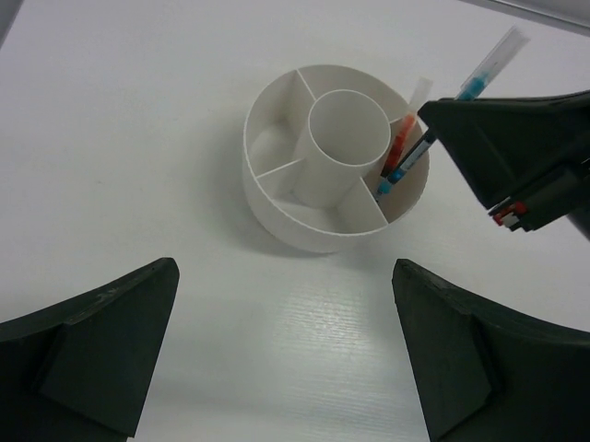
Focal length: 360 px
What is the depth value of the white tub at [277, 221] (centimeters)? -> Roughly 27.5 cm
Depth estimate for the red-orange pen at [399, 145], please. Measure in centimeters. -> Roughly 29.5 cm
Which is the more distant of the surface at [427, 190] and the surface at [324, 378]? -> The surface at [427, 190]
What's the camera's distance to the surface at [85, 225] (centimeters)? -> Roughly 31.6 cm
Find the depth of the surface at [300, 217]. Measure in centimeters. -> Roughly 33.0 cm
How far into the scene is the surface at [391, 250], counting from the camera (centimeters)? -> Roughly 35.9 cm
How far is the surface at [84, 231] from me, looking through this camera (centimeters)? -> Roughly 31.4 cm
